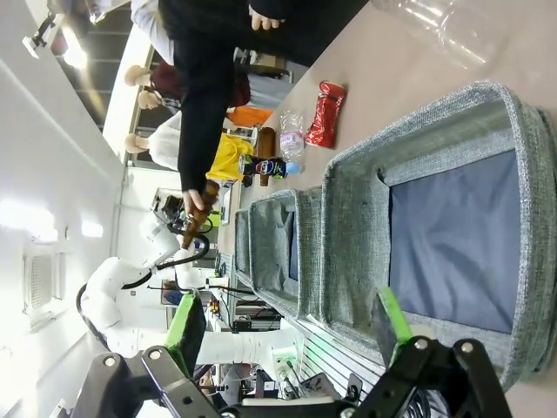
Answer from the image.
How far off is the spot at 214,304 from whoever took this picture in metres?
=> 2.54
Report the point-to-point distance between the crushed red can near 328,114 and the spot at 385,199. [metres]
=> 0.24
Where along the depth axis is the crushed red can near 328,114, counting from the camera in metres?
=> 0.56
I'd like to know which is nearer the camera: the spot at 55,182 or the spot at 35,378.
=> spot at 35,378
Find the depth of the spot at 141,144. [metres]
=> 2.50
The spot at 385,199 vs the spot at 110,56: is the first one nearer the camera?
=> yes
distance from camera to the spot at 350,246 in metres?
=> 0.42
